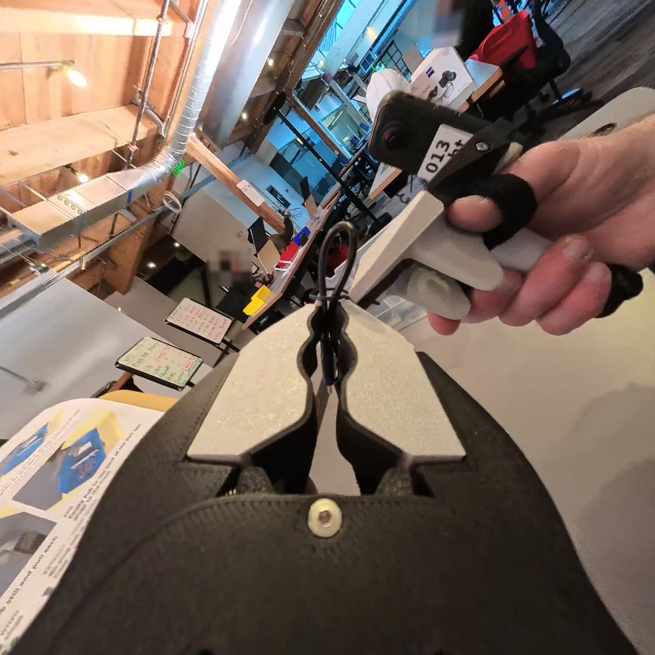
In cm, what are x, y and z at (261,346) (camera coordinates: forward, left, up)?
(9.7, 2.3, -0.7)

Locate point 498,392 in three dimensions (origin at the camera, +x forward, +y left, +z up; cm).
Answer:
(28.2, -17.5, -6.6)

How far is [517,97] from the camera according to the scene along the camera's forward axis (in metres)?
1.651

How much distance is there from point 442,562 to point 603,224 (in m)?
0.198

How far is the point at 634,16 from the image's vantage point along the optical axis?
212.2 centimetres

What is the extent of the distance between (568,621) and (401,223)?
0.133 metres

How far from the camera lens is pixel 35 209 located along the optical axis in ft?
8.581

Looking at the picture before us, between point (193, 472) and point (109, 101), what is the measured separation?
500.3 centimetres

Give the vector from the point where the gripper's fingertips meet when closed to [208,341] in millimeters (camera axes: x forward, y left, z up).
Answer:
(1474, 702, -92)

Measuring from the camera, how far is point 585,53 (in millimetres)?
2364

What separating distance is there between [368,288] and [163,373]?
4.876ft

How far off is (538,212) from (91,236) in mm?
6019

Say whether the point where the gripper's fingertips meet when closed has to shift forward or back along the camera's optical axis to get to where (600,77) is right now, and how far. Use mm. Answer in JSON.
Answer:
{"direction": "forward", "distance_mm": 1813}

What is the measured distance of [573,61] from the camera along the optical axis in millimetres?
2427

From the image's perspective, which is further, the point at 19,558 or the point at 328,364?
the point at 19,558

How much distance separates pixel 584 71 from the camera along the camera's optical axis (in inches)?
85.84

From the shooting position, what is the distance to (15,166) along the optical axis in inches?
97.07

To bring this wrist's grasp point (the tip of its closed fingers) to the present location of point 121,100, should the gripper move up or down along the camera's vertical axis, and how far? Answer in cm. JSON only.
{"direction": "up", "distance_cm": 285.3}

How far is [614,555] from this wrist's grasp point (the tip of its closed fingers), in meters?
0.229

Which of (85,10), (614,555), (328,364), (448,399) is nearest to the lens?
(448,399)

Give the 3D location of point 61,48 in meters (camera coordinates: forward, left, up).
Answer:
(2.474, 2.391, 2.514)

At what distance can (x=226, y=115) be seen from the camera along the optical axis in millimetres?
3858

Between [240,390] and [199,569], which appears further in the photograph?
[240,390]

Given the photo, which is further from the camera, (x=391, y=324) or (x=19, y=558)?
(x=391, y=324)

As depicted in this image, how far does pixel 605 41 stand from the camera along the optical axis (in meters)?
2.229

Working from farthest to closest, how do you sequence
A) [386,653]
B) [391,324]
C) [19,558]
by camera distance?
[391,324], [19,558], [386,653]

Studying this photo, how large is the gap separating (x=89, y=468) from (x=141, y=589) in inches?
17.08
